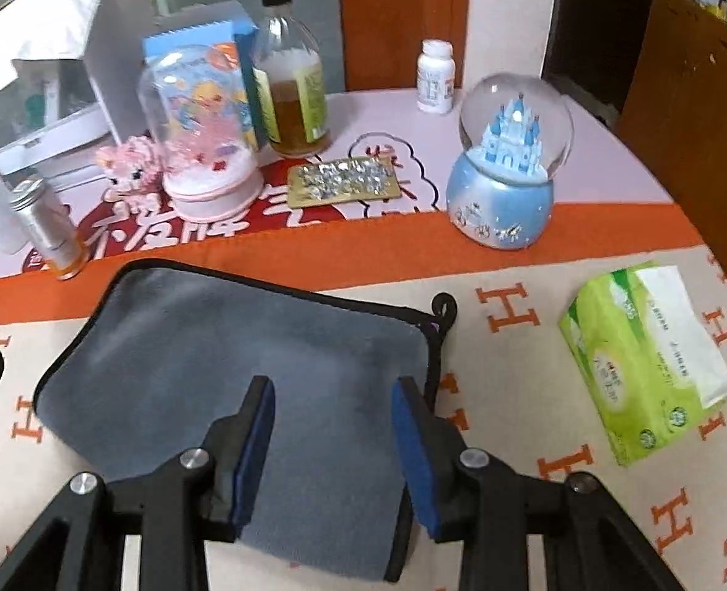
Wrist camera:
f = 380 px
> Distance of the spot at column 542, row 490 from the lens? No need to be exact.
0.07 m
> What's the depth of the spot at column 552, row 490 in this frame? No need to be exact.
0.07 m
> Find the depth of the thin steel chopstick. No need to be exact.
I can't answer that: there isn't a thin steel chopstick in the photo.
